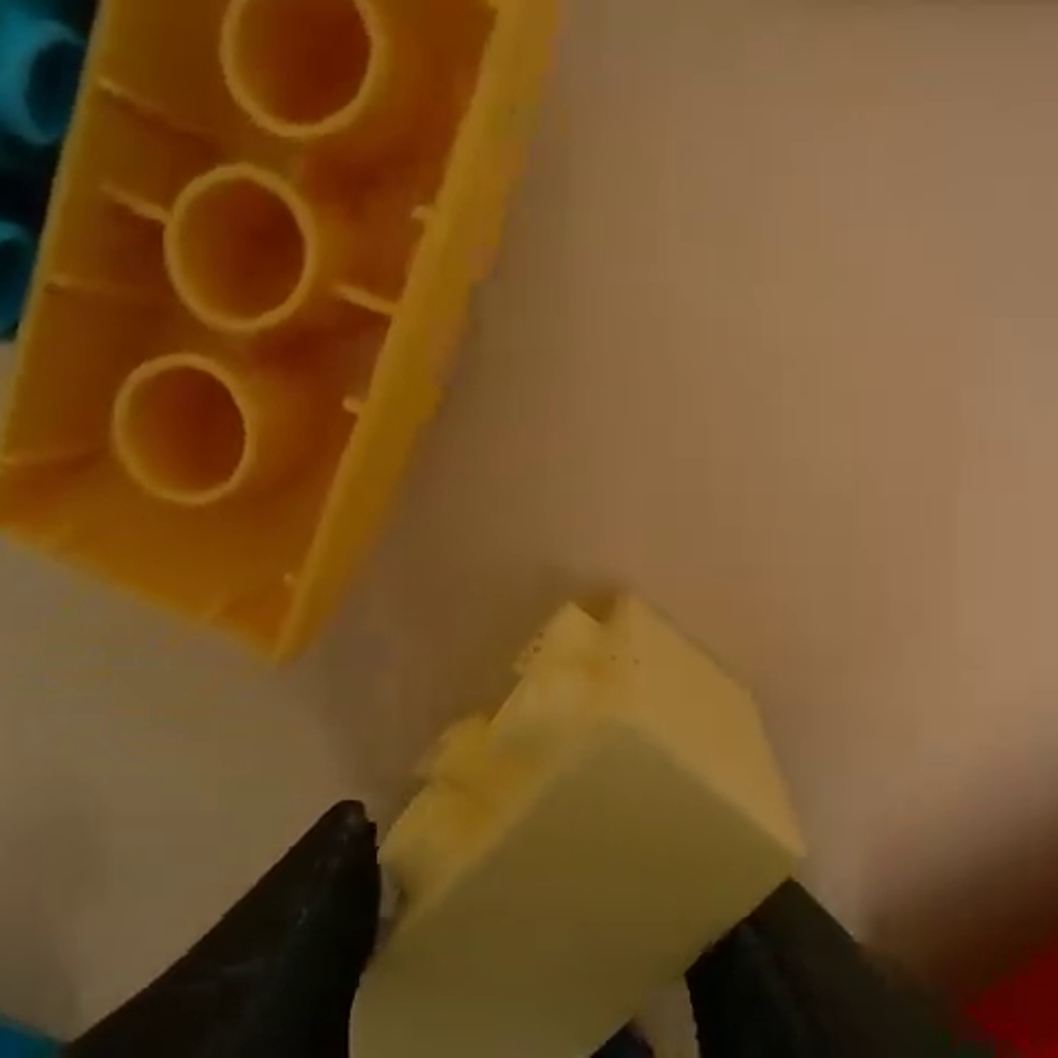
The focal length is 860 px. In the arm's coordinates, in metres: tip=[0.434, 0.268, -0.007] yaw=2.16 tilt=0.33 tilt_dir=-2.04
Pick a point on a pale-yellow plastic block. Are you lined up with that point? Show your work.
Pale-yellow plastic block: at (600, 827)
Where the gripper would land: (523, 849)
Gap right in the image: about 0.010 m
Gap up in the image: about 0.017 m
Image right, in the arm's axes = (cos(yaw), sin(yaw)) = (cos(2.16), sin(2.16)) = (-0.556, 0.831)
Image up, in the arm's axes = (-sin(yaw), cos(yaw)) = (-0.831, -0.556)
Move = gap right * image right + gap up * image up = 0.010 * (-0.556, 0.831) + 0.017 * (-0.831, -0.556) = (-0.020, -0.001) m
New position = tip + move = (0.434, 0.268) + (-0.020, -0.001) = (0.414, 0.267) m
Length of the move = sqrt((-0.020)^2 + (-0.001)^2) = 0.02002 m
Lined up (within 0.02 m)? 0.02002 >= 0.02, so no
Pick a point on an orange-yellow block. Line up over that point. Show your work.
Orange-yellow block: at (128, 452)
Where the gripper would land: (523, 849)
Gap right in the image: about -0.033 m
Gap up in the image: about 0.045 m
Image right, in the arm's axes = (cos(yaw), sin(yaw)) = (cos(2.16), sin(2.16)) = (-0.556, 0.831)
Image up, in the arm's axes = (-sin(yaw), cos(yaw)) = (-0.831, -0.556)
Move = gap right * image right + gap up * image up = -0.033 * (-0.556, 0.831) + 0.045 * (-0.831, -0.556) = (-0.019, -0.052) m
New position = tip + move = (0.434, 0.268) + (-0.019, -0.052) = (0.415, 0.216) m
Length of the move = sqrt((-0.019)^2 + (-0.052)^2) = 0.055 m
Lined up before moving (within 0.02 m)? 0.055 >= 0.02, so no
